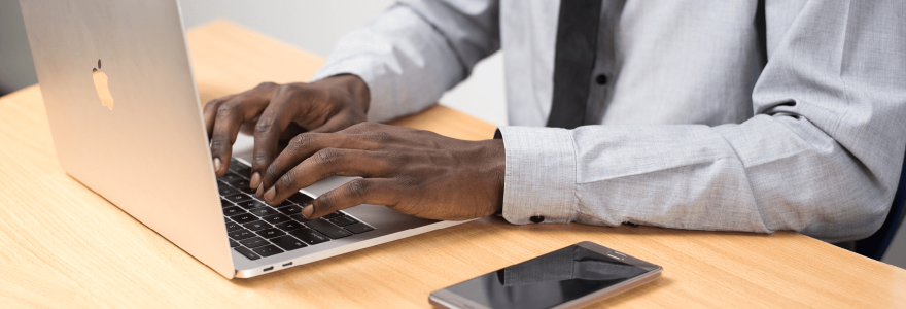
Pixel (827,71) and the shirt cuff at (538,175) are 260 mm apart.
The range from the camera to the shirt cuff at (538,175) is 769 mm.
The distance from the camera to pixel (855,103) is 780 mm.
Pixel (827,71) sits 801 mm from the camera.
